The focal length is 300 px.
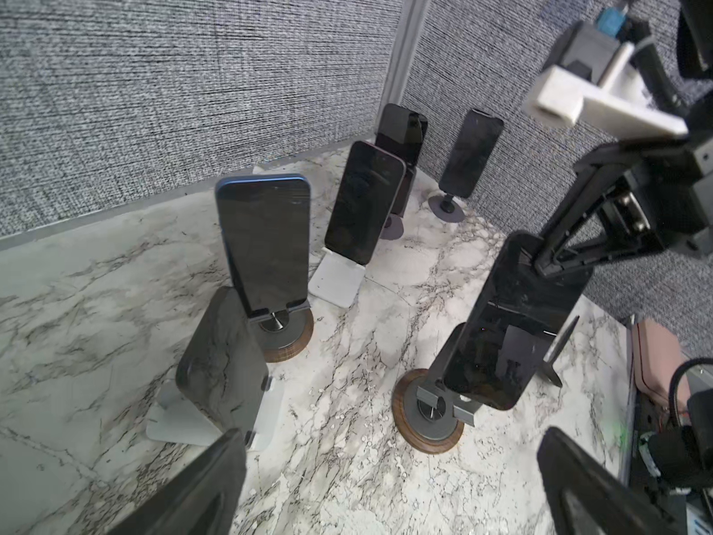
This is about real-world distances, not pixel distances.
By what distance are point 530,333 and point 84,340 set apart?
0.431 metres

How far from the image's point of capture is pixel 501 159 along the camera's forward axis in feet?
2.114

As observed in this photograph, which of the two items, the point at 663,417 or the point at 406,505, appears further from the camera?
the point at 663,417

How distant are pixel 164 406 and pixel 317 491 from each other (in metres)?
0.159

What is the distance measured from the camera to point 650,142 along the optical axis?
0.173 m

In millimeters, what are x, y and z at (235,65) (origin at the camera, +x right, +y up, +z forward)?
(-180, 286, 486)

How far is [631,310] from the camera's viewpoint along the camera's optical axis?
0.578 meters

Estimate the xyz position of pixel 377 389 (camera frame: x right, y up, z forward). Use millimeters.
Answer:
(28, -141, 362)

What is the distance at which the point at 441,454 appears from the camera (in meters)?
0.329

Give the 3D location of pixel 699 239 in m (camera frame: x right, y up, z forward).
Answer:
(0.205, 0.016, 0.155)

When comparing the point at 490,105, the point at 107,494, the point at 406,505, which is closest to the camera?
the point at 107,494

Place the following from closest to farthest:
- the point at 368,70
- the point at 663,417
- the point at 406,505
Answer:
the point at 406,505 → the point at 663,417 → the point at 368,70

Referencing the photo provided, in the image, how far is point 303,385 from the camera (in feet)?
1.144

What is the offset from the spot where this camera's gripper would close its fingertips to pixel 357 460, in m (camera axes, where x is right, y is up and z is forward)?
(-0.008, -0.137, 0.219)

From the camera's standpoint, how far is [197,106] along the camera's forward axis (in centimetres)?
48.2

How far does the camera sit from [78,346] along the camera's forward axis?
1.087ft

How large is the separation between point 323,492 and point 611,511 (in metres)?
0.294

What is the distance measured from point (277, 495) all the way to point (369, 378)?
14.2cm

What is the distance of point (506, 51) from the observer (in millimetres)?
562

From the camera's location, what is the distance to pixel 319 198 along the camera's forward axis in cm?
56.2

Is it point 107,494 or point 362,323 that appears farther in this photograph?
point 362,323

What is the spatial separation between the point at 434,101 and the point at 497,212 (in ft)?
0.954

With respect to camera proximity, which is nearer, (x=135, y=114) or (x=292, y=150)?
(x=135, y=114)

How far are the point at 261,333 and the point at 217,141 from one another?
337 millimetres

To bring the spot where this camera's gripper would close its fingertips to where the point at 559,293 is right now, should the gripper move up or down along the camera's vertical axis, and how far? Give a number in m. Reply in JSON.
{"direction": "up", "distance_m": 0.034}

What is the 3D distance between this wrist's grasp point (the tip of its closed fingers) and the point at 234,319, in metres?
0.179

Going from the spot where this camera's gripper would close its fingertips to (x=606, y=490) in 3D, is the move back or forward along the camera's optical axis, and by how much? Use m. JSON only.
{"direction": "back", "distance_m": 0.035}
